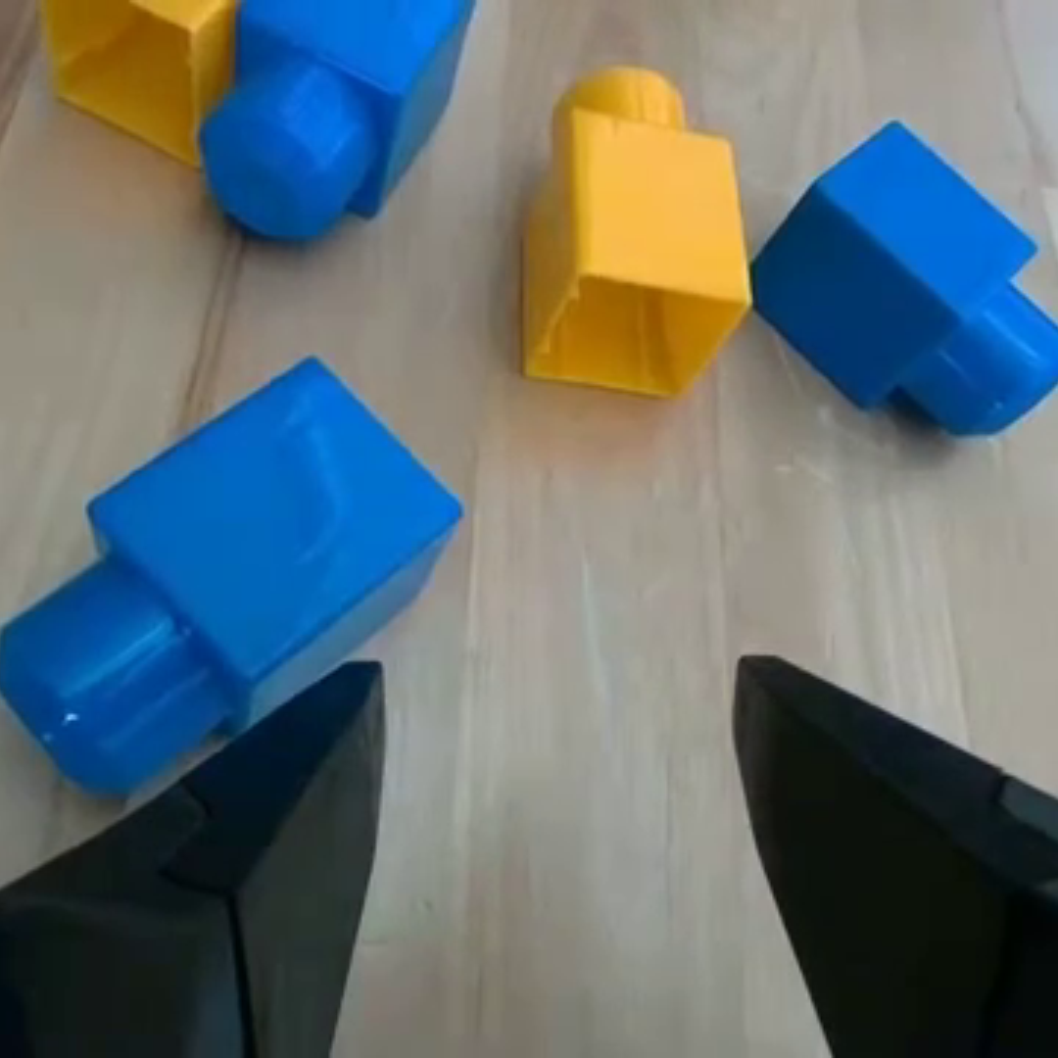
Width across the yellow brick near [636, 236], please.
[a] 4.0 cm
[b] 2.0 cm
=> [a] 4.0 cm
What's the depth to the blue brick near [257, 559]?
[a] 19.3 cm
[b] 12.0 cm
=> [b] 12.0 cm
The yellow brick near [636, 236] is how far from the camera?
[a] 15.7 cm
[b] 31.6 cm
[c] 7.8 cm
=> [a] 15.7 cm
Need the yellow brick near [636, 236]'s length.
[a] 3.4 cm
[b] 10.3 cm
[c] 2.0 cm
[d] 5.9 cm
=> [d] 5.9 cm
